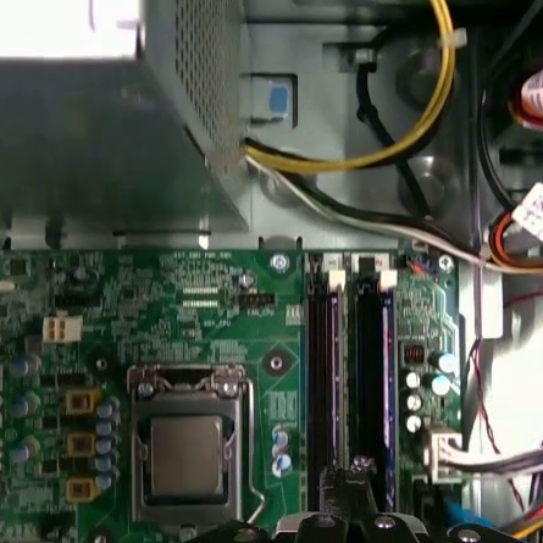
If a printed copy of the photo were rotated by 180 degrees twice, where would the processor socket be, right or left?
left

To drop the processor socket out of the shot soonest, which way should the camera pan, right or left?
right

